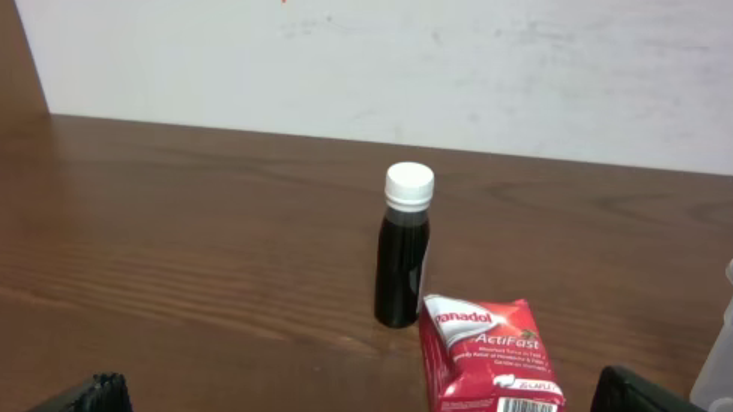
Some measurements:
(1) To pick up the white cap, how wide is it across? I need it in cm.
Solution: 2.8 cm
